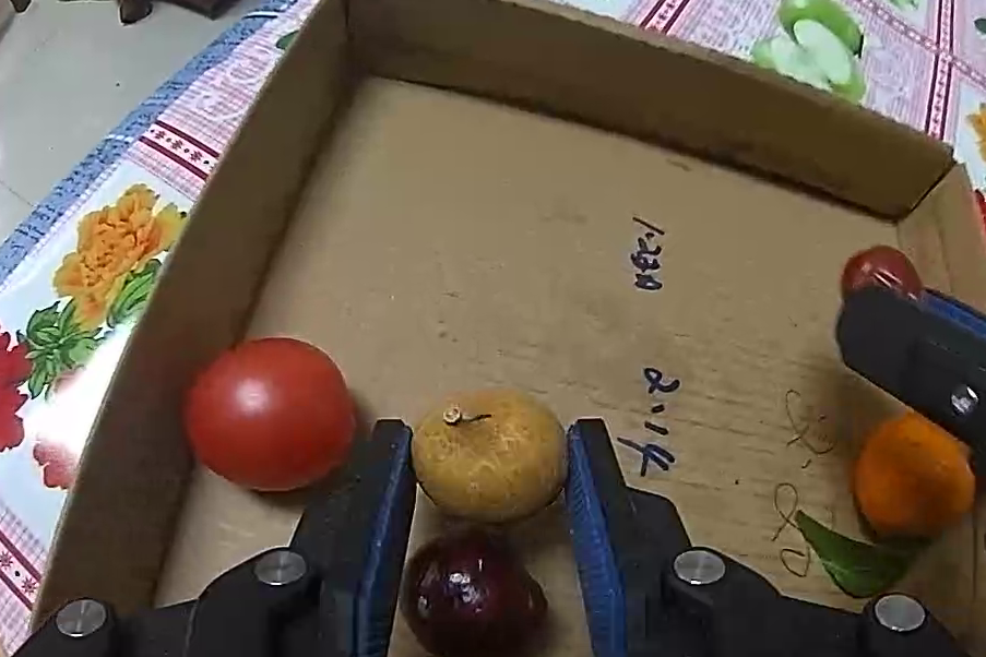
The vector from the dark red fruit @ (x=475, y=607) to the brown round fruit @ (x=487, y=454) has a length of 3 cm.
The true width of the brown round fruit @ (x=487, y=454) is 3 cm.
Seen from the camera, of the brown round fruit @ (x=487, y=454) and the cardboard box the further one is the cardboard box.
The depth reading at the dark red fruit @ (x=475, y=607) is 11 cm.
